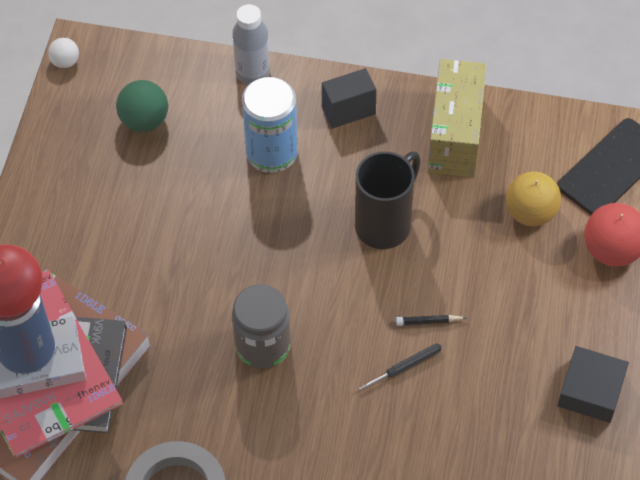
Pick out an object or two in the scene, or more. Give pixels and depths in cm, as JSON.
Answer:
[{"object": "box", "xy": [348, 98], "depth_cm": 212.4}, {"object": "pencil", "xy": [427, 319], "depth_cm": 201.2}]

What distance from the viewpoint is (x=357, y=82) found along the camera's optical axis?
7.007 ft

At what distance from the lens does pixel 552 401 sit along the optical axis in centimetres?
196.6

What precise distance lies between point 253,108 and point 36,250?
32.3 centimetres

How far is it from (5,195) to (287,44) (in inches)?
47.83

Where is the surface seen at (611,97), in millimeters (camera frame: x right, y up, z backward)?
(551, 269, -3172)

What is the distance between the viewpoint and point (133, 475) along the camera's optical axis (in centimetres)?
189.6

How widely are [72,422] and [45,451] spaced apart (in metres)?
0.049

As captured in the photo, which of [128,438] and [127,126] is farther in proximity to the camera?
[127,126]

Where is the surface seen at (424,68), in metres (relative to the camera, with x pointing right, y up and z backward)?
(0.200, 0.328, -3.210)

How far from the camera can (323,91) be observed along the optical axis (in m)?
2.143

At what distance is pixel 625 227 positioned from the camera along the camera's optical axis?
200.6 centimetres

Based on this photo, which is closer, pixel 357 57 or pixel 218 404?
pixel 218 404

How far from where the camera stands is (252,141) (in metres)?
2.083

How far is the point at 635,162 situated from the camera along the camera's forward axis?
2127 mm

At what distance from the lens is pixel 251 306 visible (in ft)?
6.316

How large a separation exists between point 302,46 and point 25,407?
1.481 meters

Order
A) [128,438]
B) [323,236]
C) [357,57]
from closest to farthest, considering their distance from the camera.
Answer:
1. [128,438]
2. [323,236]
3. [357,57]
